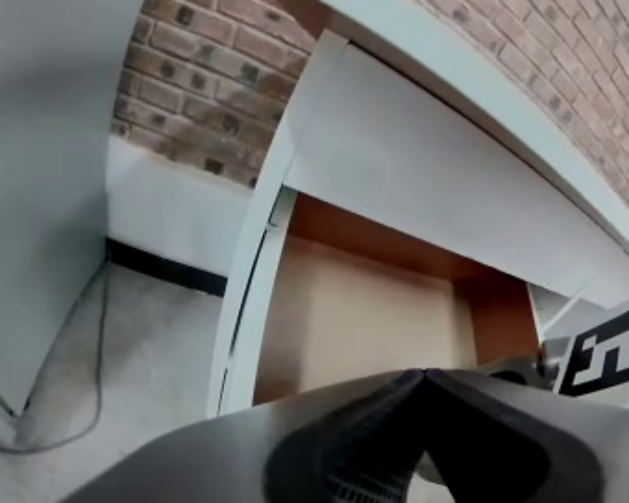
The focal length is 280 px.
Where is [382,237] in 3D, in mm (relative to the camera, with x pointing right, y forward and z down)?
(70, 293, -15)

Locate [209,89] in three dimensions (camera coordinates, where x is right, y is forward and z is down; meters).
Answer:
(-0.254, 0.603, -0.352)

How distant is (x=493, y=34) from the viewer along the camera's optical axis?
1.520 feet

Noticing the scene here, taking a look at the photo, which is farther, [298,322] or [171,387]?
[171,387]

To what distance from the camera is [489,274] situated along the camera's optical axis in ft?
1.070

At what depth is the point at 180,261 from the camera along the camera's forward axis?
84.3 cm

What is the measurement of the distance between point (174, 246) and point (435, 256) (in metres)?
0.736

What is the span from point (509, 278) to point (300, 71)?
0.586 meters

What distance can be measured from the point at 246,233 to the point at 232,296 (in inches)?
2.17

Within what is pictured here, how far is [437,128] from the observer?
0.128 metres

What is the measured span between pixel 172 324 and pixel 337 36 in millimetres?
847

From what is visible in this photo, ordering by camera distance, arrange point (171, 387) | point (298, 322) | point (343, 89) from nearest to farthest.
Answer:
point (343, 89) → point (298, 322) → point (171, 387)

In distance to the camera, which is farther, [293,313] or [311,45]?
[311,45]

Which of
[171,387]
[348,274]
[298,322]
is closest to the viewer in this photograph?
[298,322]

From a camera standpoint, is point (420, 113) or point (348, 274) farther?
point (348, 274)

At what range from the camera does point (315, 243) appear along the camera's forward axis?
311mm

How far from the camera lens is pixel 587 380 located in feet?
0.266

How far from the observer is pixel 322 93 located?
0.125 meters

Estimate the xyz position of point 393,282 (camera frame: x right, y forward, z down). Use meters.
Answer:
(0.092, 0.327, 0.038)

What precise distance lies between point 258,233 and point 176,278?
2.638ft

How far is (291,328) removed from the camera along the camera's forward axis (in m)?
0.263

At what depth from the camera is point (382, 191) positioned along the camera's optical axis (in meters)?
0.156

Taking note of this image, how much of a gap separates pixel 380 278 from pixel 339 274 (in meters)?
0.052
